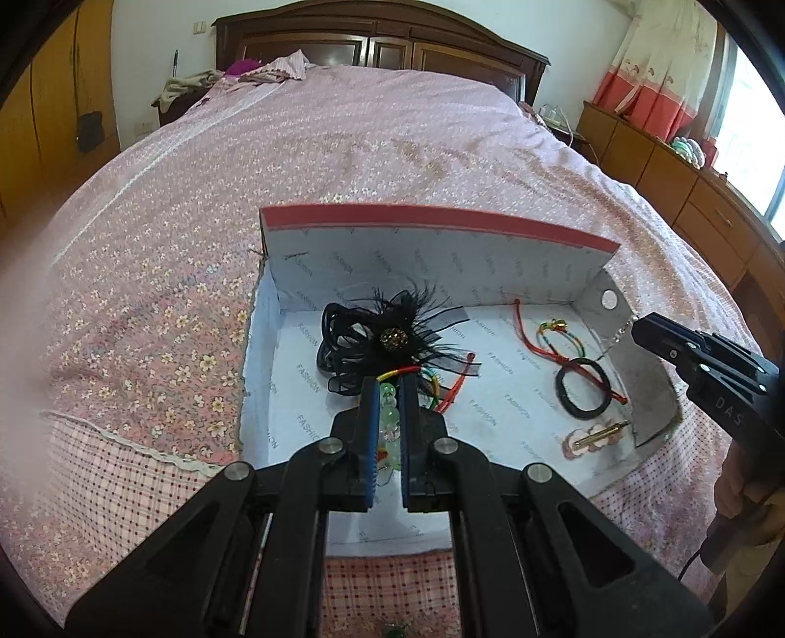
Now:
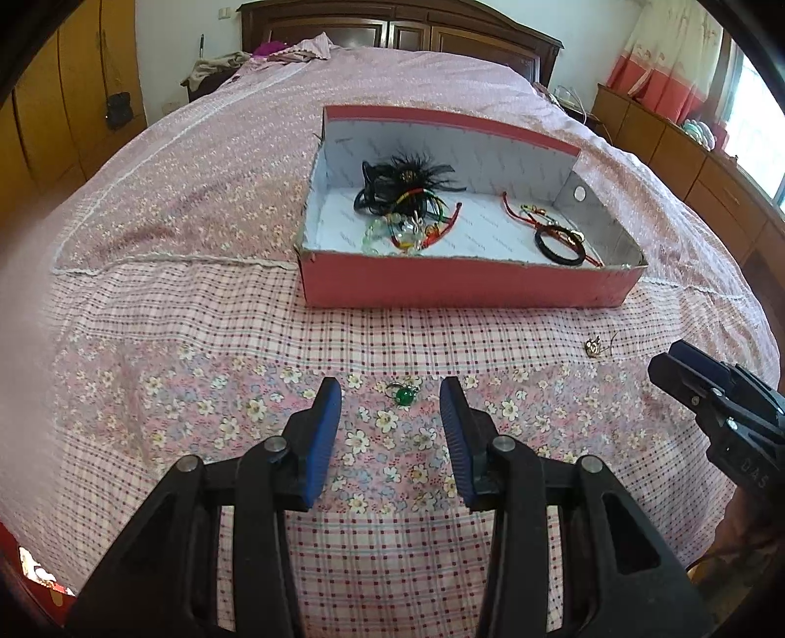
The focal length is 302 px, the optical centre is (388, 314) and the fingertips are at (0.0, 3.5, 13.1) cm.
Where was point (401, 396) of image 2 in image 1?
[392, 634]
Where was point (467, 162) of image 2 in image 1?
[474, 269]
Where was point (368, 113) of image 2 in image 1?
[329, 216]
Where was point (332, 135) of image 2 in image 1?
[278, 250]
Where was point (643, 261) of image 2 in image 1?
[680, 416]
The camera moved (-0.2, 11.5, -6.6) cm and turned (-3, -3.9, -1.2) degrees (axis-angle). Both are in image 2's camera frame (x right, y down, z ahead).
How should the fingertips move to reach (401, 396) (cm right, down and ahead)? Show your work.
In image 1: (392, 634)
Lens distortion: too large to triangulate
Depth ~ 15.8 cm
Right of the camera = (x - centre x) * depth / focal length = (401 - 388) * 15.8 / 302 = 0.7 cm
Down from the camera = (y - centre y) * depth / focal length = (396 - 314) * 15.8 / 302 = 4.3 cm
Offset = (right, down, depth) - fingertips = (0.7, 4.3, 15.8) - (0.0, 3.5, 13.1) = (0.7, 0.8, 2.7) cm
Would closing now pinch that exact spot? no
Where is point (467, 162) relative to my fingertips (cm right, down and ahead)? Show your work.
In image 1: (474, 269)
Lens distortion: too large to triangulate
Depth ~ 27.2 cm
Right of the camera ~ 8.0 cm
Down from the camera ~ -15.4 cm
Offset = (right, down, depth) - fingertips = (8.0, -15.4, 27.2) - (0.0, 3.5, 13.1) = (8.0, -18.9, 14.1) cm
Would closing now pinch that exact spot? no
